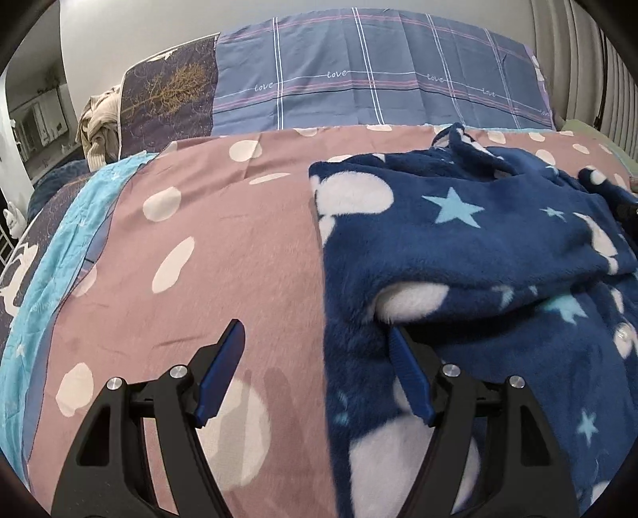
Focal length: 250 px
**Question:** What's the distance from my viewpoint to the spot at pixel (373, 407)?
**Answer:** Looks like 9.2 centimeters.

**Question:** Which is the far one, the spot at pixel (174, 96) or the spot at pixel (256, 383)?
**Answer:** It would be the spot at pixel (174, 96).

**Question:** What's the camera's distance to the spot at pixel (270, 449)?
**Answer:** That's 9.1 centimeters.

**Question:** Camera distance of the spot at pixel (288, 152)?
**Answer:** About 46.2 centimeters.

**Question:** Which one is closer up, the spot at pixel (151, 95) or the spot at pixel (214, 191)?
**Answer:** The spot at pixel (214, 191), I think.

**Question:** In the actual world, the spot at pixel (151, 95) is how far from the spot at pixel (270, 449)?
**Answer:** Best guess: 110.4 centimeters.

